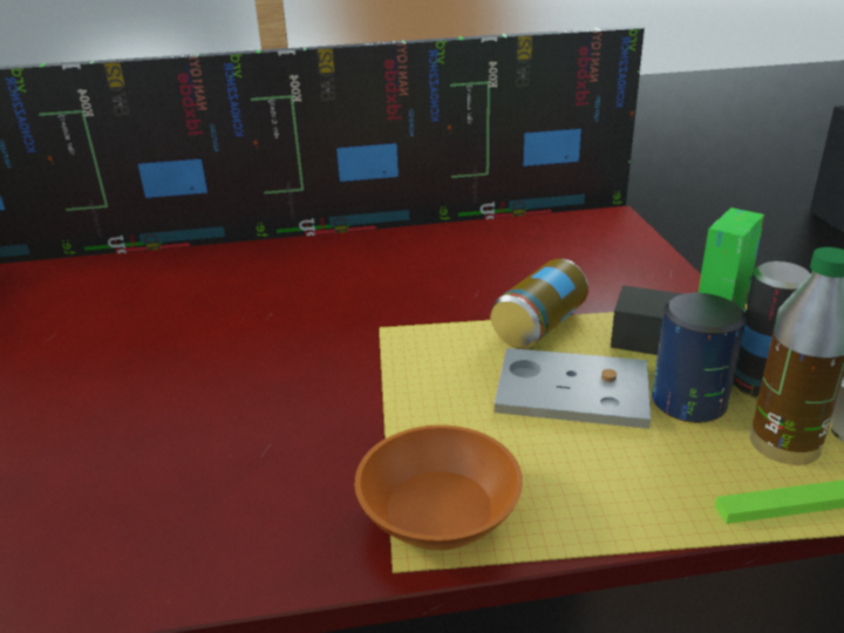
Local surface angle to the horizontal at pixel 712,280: 90 degrees
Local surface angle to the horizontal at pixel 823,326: 65 degrees
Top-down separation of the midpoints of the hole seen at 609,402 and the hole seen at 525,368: 0.100 metres
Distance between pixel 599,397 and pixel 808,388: 0.193 metres
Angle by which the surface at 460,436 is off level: 65 degrees
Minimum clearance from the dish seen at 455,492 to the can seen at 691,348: 0.186 metres
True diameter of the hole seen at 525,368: 0.034 metres
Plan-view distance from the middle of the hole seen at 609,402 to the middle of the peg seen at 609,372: 0.043 metres
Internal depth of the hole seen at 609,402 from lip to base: 0.004 metres
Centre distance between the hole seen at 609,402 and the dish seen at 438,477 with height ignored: 0.217 metres
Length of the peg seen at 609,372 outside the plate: 0.007 metres
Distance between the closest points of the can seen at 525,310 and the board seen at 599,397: 0.008 metres
